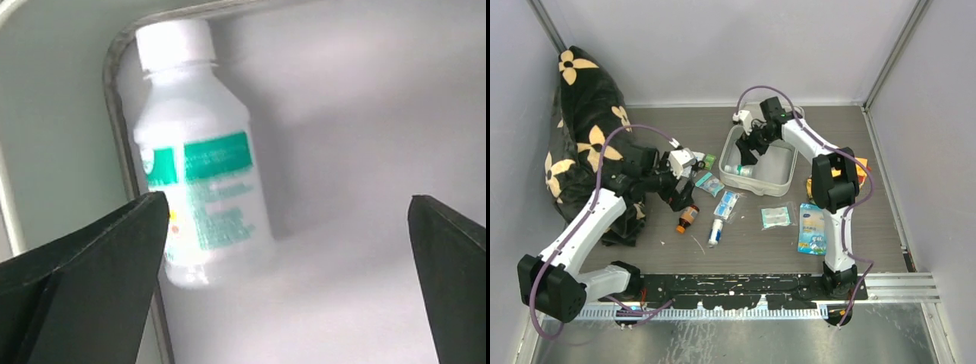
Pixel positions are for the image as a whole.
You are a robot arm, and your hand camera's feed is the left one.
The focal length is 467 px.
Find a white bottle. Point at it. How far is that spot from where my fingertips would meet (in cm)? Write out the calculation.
Where the fingertips would meet: at (286, 205), depth ≈ 14.9 cm
White bottle: at (201, 165), depth ≈ 17.1 cm
Forward = object depth − fingertip depth = 17.1 − 14.9 = 2.2 cm
Right of the fingertips ≈ -3.2 cm
Down from the fingertips ≈ -1.2 cm
Total distance = √(forward² + right² + down²) = √(2.2² + (-3.2)² + (-1.2)²) = 4.1 cm
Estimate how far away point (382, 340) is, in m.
0.216
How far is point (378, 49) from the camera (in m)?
0.195
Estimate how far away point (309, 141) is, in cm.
20.6
